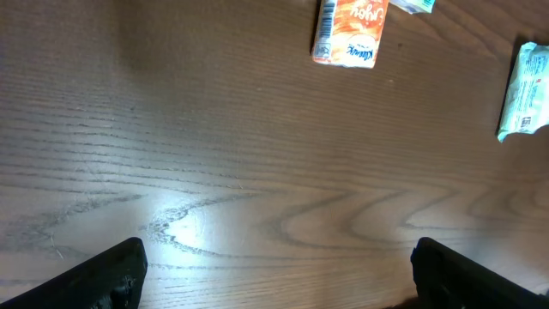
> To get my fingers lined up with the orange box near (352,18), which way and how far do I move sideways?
From here, 61 mm to the right.
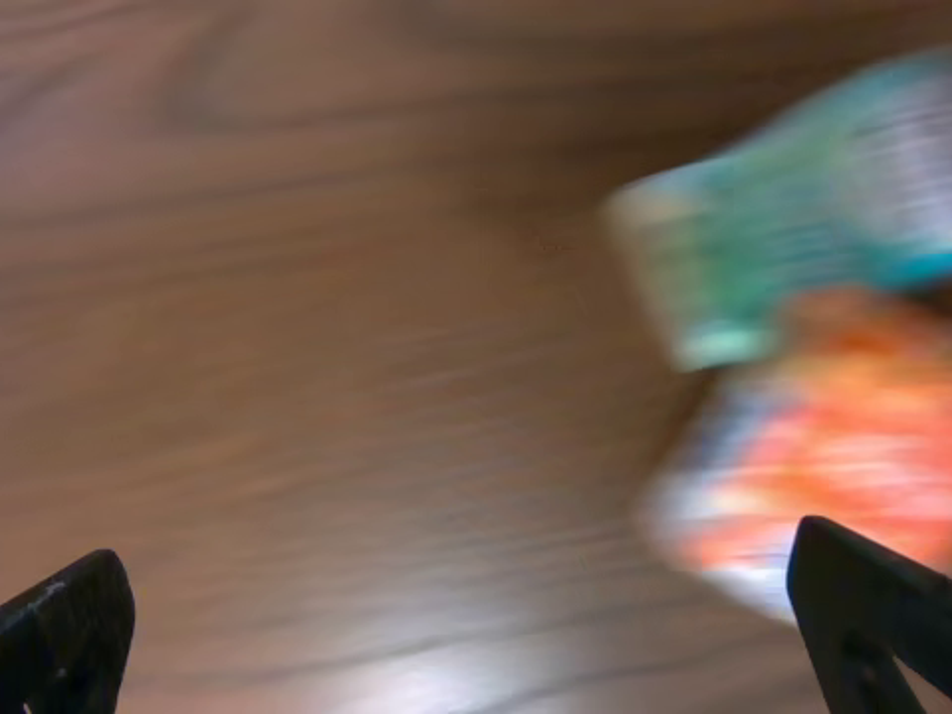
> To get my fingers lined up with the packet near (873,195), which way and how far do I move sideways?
From here, 104 mm to the right.
